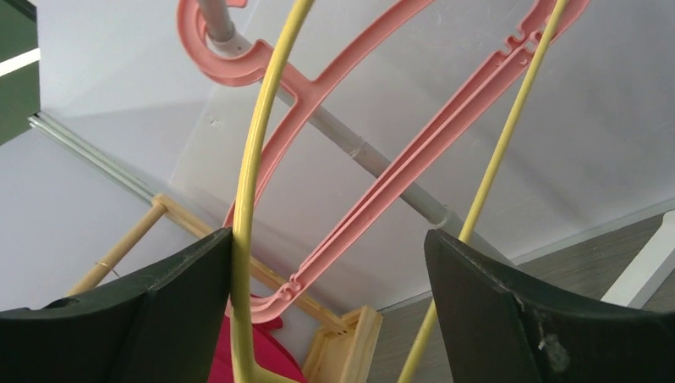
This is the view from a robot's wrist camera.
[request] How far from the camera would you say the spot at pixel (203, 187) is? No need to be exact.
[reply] That's 33 in.
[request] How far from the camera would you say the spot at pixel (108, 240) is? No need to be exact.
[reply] That's 33 in.
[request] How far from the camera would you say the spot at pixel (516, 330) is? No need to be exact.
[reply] That's 3 in.
